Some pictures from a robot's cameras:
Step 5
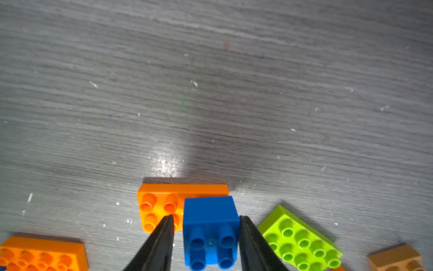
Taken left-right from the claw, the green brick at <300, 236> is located 6.3 cm to the right.
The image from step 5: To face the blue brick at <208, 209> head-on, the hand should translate 0.2 cm to the left and 1.0 cm up.
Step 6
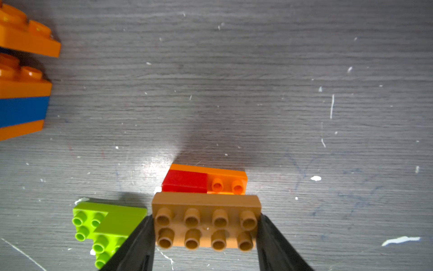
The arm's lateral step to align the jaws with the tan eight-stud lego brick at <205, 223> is 0.3 cm to the left.
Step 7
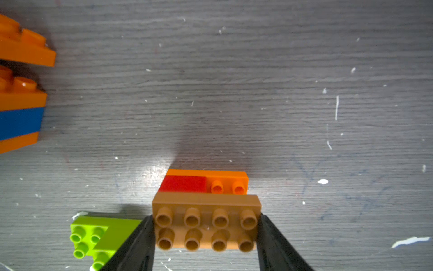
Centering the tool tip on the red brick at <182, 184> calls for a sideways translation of 1.9 cm to the left.
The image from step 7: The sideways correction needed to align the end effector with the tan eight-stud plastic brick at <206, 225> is 0.3 cm to the left.
